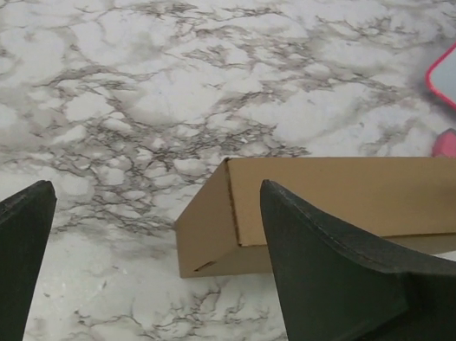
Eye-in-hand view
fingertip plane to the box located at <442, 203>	0.056 m
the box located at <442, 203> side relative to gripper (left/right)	right
